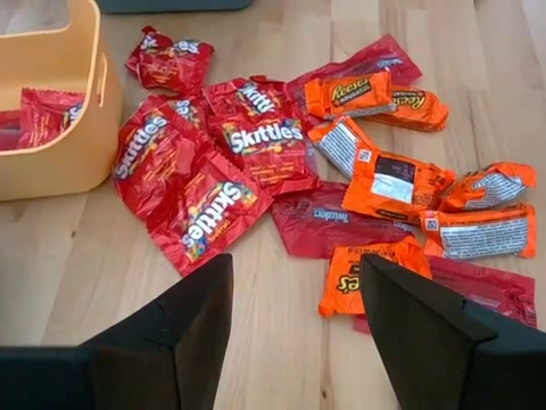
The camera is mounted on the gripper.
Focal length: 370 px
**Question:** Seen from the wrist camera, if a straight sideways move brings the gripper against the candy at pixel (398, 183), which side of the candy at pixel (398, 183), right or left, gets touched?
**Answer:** left

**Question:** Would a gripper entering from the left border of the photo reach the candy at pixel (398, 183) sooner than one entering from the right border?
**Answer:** no

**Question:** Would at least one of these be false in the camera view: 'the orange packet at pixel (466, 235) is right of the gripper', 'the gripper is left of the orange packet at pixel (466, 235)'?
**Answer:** no

